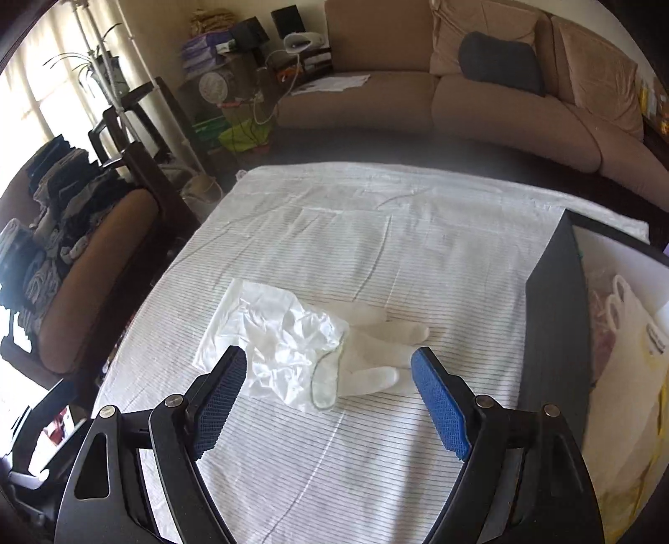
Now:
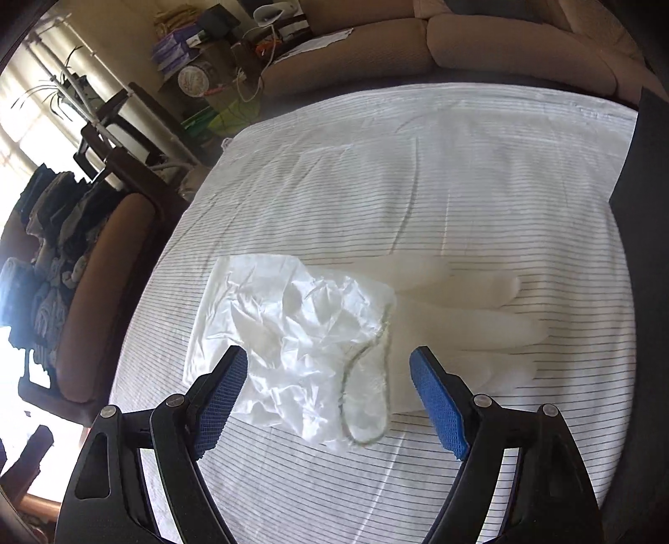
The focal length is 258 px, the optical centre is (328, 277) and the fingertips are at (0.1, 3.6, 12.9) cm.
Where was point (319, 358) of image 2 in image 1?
[303, 354]
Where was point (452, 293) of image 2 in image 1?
[385, 331]
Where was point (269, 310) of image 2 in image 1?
[271, 324]
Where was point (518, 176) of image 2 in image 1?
[454, 259]
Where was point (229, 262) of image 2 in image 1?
[242, 284]
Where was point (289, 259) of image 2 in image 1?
[289, 294]
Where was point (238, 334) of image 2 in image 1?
[248, 336]
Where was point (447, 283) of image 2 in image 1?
[383, 325]
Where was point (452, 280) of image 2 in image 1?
[387, 324]
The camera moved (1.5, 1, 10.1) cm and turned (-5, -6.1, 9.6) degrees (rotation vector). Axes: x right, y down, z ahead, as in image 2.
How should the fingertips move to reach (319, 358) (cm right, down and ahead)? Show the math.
Match in image 1: (303, 354)
Lens distortion: small
With the camera's turn undone = (303, 354) rotated by (5, 6.1, -9.6) degrees = (342, 331)
Parallax in y = 331 - 358 = -27 px
Pixels from centre = 331 - 277 = 54 px
Depth = (focal length * move down - pixels from centre * move ahead) / parallax = (258 * 1 - 54 * 10.1) / (-27) = (258 - 545.4) / (-27) = -287.4 / (-27) = 10.6 cm
Right of the camera = (x - centre x) * depth / focal length = (319 - 328) * 10.6 / 258 = -0.4 cm
Down from the camera = (y - centre y) * depth / focal length = (358 - 277) * 10.6 / 258 = 3.3 cm
Offset = (right, down, depth) - fingertips = (-0.4, 3.3, 10.6) - (0.1, 3.6, 12.9) = (-0.5, -0.3, -2.3) cm
Would closing now pinch that exact spot? yes
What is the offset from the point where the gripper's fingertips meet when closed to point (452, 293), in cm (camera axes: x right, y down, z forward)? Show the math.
Match in image 1: (385, 331)
Lens distortion: too large to triangulate
Estimated depth ≈ 13.9 cm
Right of the camera ≈ 7.2 cm
Down from the camera ≈ 0.9 cm
Offset = (right, down, depth) - fingertips = (7.2, 0.9, 13.9) - (0.1, 3.6, 12.9) = (7.1, -2.7, 1.0) cm
Would closing now pinch that exact spot? no
